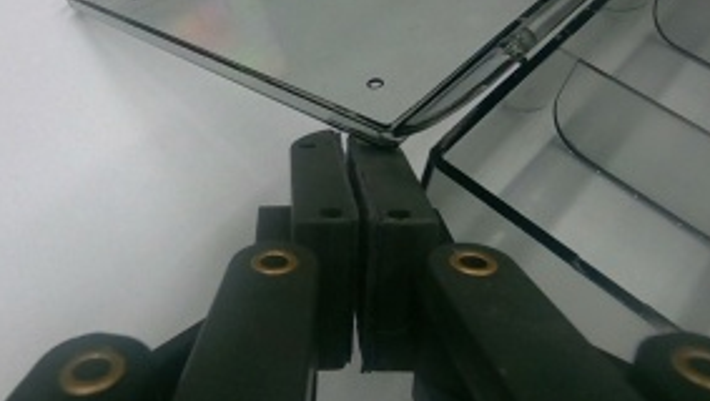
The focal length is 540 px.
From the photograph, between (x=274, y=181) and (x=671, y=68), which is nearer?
(x=274, y=181)

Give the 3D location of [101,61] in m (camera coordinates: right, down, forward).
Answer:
(-0.072, -0.040, 0.148)

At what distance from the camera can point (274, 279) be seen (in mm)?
70

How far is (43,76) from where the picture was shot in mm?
142

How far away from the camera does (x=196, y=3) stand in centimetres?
16.2

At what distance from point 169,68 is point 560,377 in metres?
0.130

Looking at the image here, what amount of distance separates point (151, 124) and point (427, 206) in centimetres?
8.7

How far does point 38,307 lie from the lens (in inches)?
4.28

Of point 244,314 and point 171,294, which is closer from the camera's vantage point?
point 244,314

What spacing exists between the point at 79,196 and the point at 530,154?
0.368 ft

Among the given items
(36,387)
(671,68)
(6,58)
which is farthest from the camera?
(671,68)

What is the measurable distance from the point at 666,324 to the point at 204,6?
0.482 ft

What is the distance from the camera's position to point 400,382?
0.110 meters

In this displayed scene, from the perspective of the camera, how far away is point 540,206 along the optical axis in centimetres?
13.5

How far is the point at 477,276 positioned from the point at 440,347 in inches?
0.40

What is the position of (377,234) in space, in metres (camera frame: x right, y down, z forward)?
(0.003, 0.005, 0.078)

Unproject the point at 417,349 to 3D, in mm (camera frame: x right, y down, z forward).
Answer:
(9, 21, 80)

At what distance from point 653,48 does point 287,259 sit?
0.481 ft

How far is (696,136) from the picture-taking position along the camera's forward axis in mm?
154

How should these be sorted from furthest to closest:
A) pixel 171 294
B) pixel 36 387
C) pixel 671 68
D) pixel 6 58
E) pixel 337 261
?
pixel 671 68 > pixel 6 58 > pixel 171 294 > pixel 337 261 > pixel 36 387

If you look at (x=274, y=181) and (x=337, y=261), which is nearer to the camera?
(x=337, y=261)

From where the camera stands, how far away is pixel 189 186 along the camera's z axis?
12.9 centimetres

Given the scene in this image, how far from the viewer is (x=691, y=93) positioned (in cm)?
16.2
